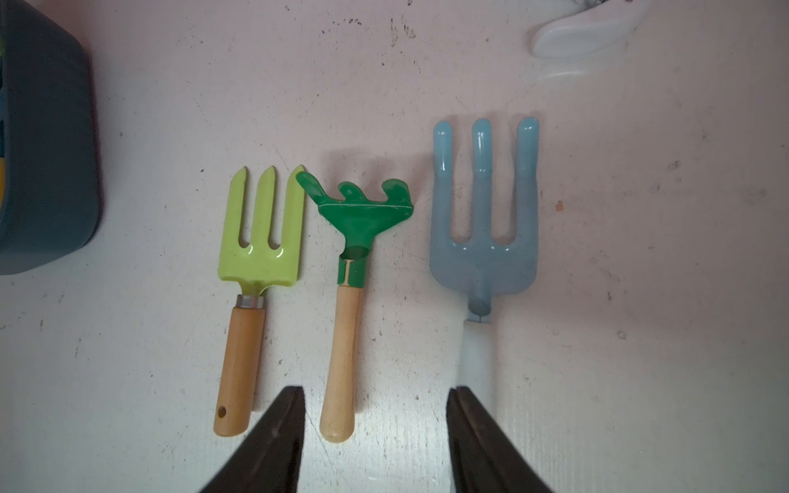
distance from fingertips to the pale wooden handle @ (245, 332), in meters? Leave out the unit. -> 0.142
What is the depth gap between the gripper fingertips and the pale blue hand fork, along the approach direction only, in meters? Leave out the unit. -> 0.087
Test item: indicate whether the pale blue hand fork is located left or right of the gripper. -> right
